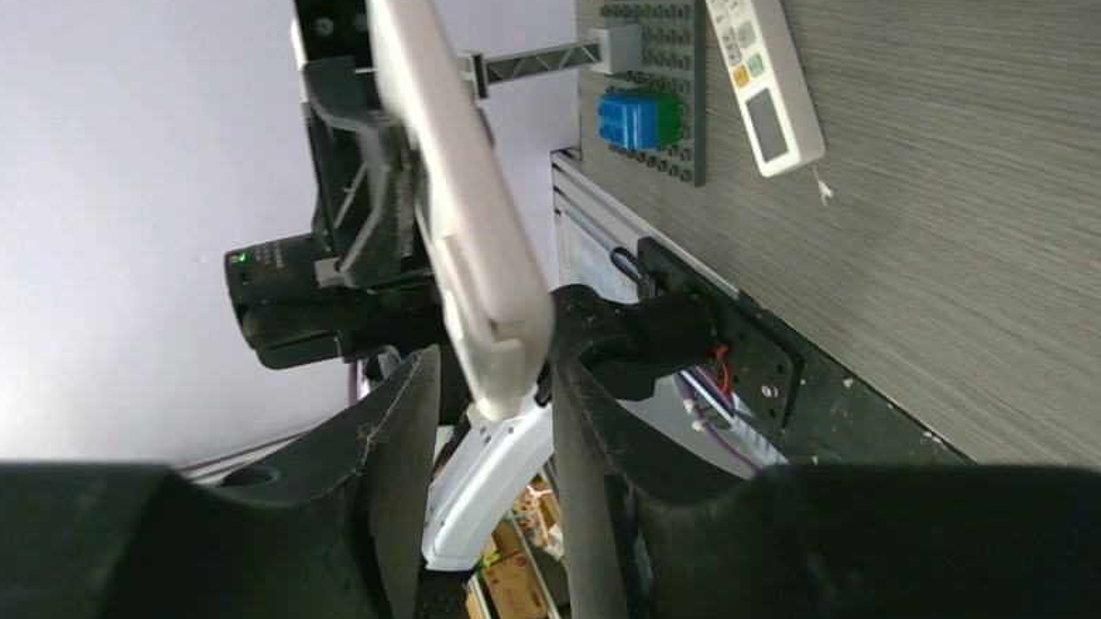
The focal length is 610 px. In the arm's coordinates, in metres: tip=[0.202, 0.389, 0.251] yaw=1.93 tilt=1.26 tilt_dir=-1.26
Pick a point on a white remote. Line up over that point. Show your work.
White remote: pixel (745, 10)
Spot straight below the gripper: (493, 367)
Gap right in the image ≈ -0.198 m (measured parallel to the ground, though from here the point appears right of the landing spot)
Gap up in the image ≈ -0.019 m (measured parallel to the ground, though from here the point appears above the landing spot)
Image right, in the arm's axes = (cos(yaw), sin(yaw)) = (cos(1.93), sin(1.93)) = (-0.352, 0.936)
Image up, in the arm's axes = (-sin(yaw), cos(yaw)) = (-0.936, -0.352)
Move = gap right * image right + gap up * image up = -0.198 * (-0.352, 0.936) + (-0.019) * (-0.936, -0.352) = (0.087, -0.179) m
Target = tip + move = (0.202, 0.389) + (0.087, -0.179) = (0.289, 0.210) m
Length of the move = sqrt(0.087^2 + (-0.179)^2) = 0.199 m
Lined up before moving (within 0.02 m)? 0.199 >= 0.02, so no
